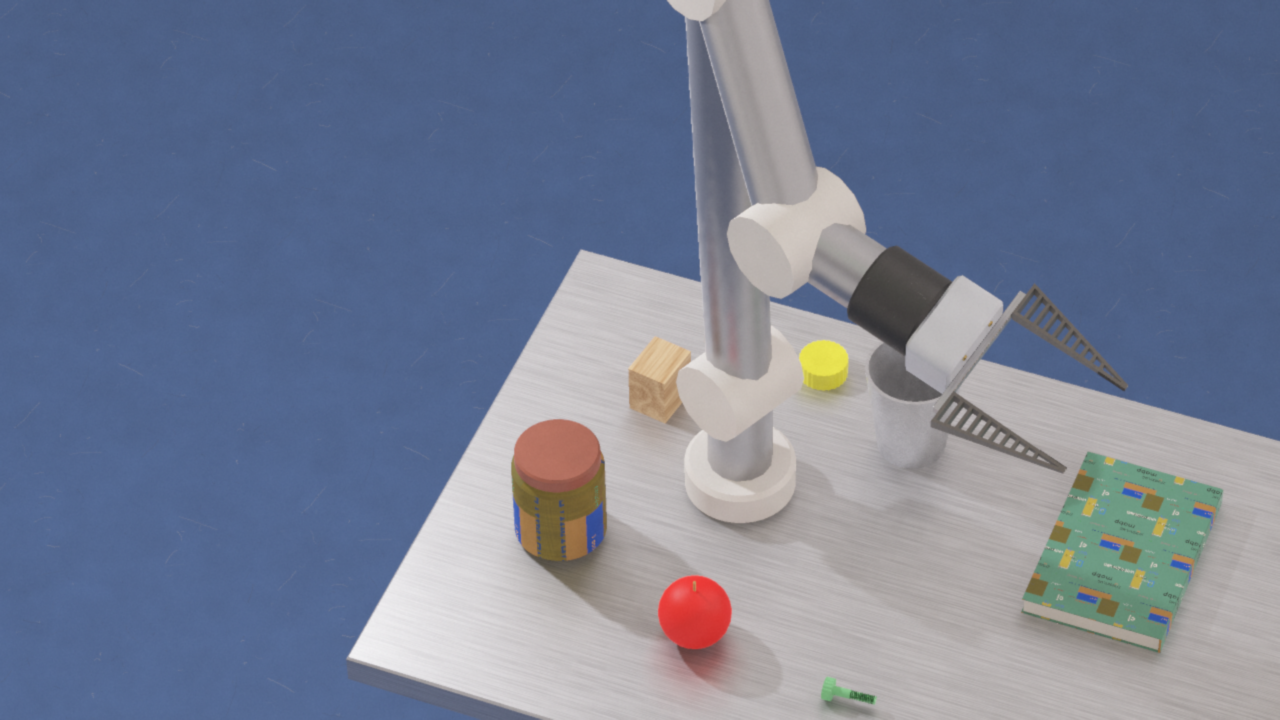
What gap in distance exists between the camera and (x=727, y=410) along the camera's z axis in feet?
11.884

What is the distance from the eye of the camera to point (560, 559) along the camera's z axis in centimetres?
369.4

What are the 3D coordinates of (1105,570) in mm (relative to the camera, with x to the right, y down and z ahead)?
(393, 177, 3661)

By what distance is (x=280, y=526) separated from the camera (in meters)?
4.885

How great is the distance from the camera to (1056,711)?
3.581m

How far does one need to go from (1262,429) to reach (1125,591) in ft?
4.441

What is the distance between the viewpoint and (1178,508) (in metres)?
3.706

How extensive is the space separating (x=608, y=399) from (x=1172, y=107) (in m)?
1.678

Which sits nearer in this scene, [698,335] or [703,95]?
[703,95]

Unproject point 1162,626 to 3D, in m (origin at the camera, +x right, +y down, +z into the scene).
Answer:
(0.435, 0.222, 3.618)

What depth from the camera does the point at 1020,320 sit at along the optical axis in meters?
3.324

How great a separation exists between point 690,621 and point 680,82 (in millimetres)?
1863

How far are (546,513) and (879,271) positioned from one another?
473mm

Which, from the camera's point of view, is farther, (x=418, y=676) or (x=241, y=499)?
(x=241, y=499)

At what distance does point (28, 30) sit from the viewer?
5.458 metres

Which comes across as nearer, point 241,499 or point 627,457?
point 627,457

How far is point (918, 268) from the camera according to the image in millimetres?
3317
